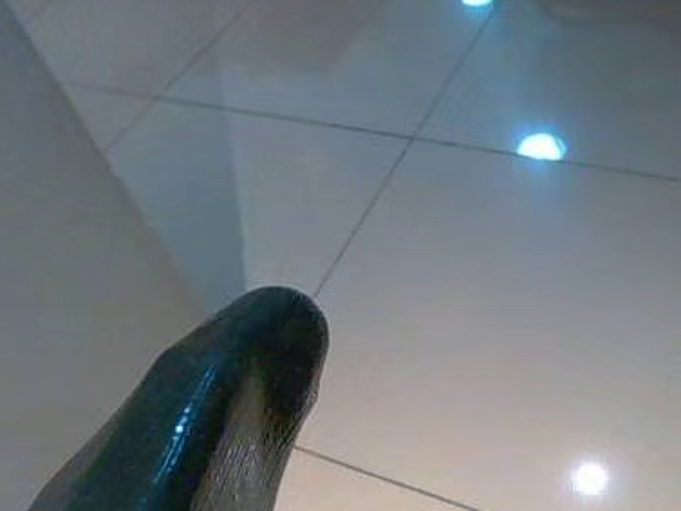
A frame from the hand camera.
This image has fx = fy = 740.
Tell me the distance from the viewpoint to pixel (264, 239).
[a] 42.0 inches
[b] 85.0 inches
[a] 42.0 inches

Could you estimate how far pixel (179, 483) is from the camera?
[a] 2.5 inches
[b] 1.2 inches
[a] 2.5 inches

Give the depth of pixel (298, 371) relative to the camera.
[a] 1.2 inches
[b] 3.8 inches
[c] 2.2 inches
[b] 3.8 inches

